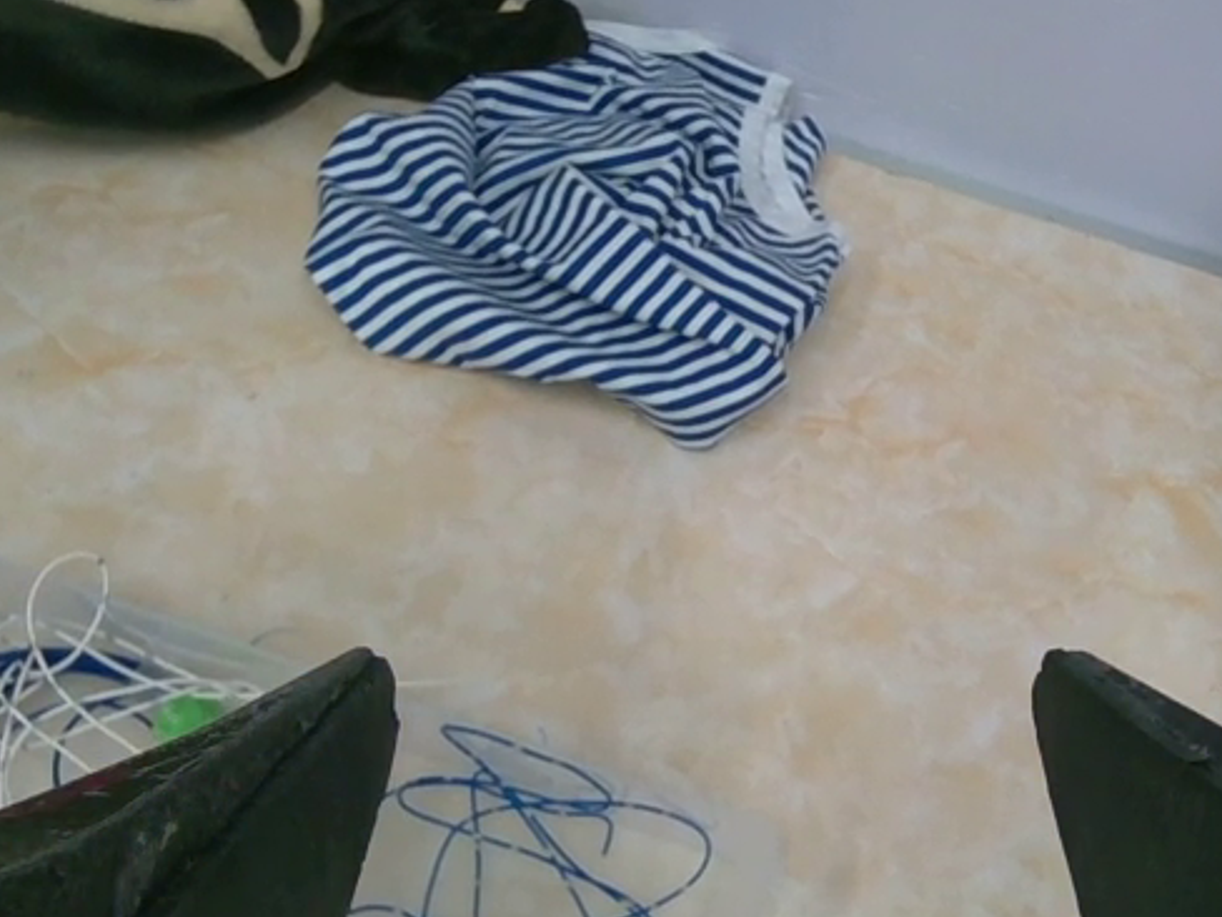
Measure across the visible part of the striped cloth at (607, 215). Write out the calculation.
Real size ≈ 23.3 cm
Edge pixels: (339, 133), (829, 284)
Size in the image = sqrt((829 - 339)^2 + (284 - 133)^2) = 513 px
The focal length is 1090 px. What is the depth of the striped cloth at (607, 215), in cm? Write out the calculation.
Depth = focal length * real size / size in the image = 1090 * 23.3 / 513 = 49.5 cm
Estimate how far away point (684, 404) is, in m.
0.452
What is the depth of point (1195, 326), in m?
0.567
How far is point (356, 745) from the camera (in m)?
0.134
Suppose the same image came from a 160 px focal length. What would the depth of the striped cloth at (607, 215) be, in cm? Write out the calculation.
Depth = focal length * real size / size in the image = 160 * 23.3 / 513 = 7.3 cm
